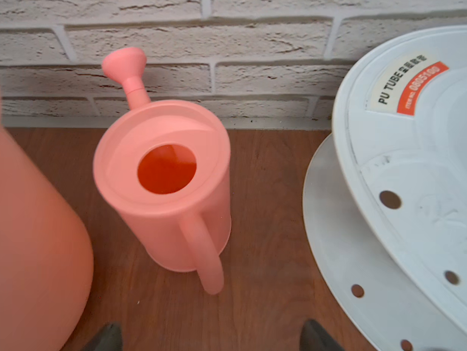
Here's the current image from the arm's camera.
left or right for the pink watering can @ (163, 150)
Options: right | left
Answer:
left
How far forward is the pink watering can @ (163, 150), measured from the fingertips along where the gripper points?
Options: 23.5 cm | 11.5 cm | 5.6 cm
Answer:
11.5 cm
